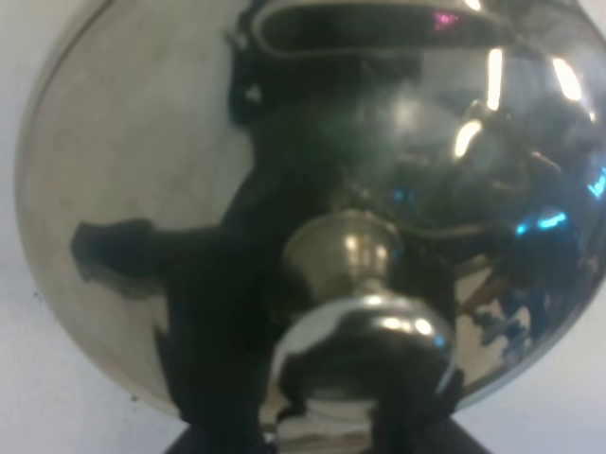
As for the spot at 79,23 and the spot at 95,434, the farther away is the spot at 95,434.
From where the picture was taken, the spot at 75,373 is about 20.3 cm away.
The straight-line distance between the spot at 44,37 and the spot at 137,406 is 12.8 cm.
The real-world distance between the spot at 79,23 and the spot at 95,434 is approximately 14.4 cm.
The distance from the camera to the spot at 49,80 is 16.0 cm.
